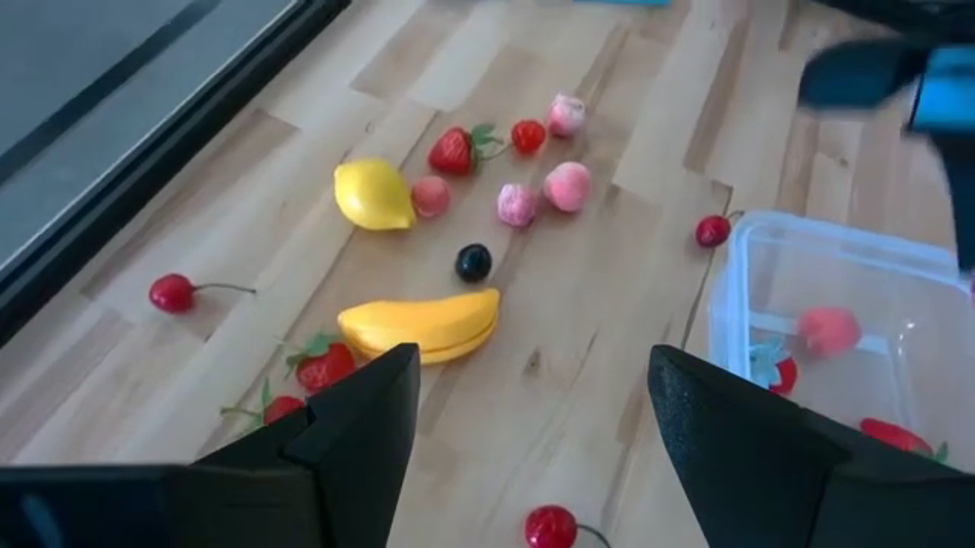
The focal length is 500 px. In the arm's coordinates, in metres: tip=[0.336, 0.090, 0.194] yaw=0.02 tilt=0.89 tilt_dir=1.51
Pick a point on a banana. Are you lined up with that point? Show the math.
Banana: at (448, 324)
Spot straight below the gripper: (477, 487)
Offset right in the image ~ -0.019 m
Offset up in the image ~ 0.080 m
Image right, in the arm's axes = (cos(yaw), sin(yaw)) = (cos(0.02), sin(0.02)) = (1.000, 0.020)
Image up, in the arm's axes = (-sin(yaw), cos(yaw)) = (-0.020, 1.000)
Move = offset right * image right + offset up * image up = -0.019 * (1.000, 0.020) + 0.080 * (-0.020, 1.000) = (-0.021, 0.080) m
New position = tip + move = (0.336, 0.090) + (-0.021, 0.080) = (0.315, 0.170) m
Distance to move = sqrt((-0.021)**2 + 0.080**2) = 0.083 m
Lined up (within 0.02 m)? 0.083 >= 0.02, so no
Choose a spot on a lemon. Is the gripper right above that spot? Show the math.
Lemon: at (370, 184)
Spot straight below the gripper: (477, 487)
Offset right in the image ~ -0.073 m
Offset up in the image ~ 0.167 m
Image right, in the arm's axes = (cos(yaw), sin(yaw)) = (cos(0.02), sin(0.02)) = (1.000, 0.020)
Image up, in the arm's axes = (-sin(yaw), cos(yaw)) = (-0.020, 1.000)
Move = offset right * image right + offset up * image up = -0.073 * (1.000, 0.020) + 0.167 * (-0.020, 1.000) = (-0.076, 0.166) m
New position = tip + move = (0.336, 0.090) + (-0.076, 0.166) = (0.260, 0.256) m
Distance to move = sqrt((-0.076)**2 + 0.166**2) = 0.183 m
Lined up (within 0.02 m)? 0.183 >= 0.02, so no
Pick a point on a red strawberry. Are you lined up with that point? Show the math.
Red strawberry: at (454, 157)
Spot straight below the gripper: (477, 487)
Offset right in the image ~ -0.022 m
Offset up in the image ~ 0.206 m
Image right, in the arm's axes = (cos(yaw), sin(yaw)) = (cos(0.02), sin(0.02)) = (1.000, 0.020)
Image up, in the arm's axes = (-sin(yaw), cos(yaw)) = (-0.020, 1.000)
Move = offset right * image right + offset up * image up = -0.022 * (1.000, 0.020) + 0.206 * (-0.020, 1.000) = (-0.026, 0.206) m
New position = tip + move = (0.336, 0.090) + (-0.026, 0.206) = (0.310, 0.296) m
Distance to move = sqrt((-0.026)**2 + 0.206**2) = 0.208 m
Lined up (within 0.02 m)? 0.208 >= 0.02, so no
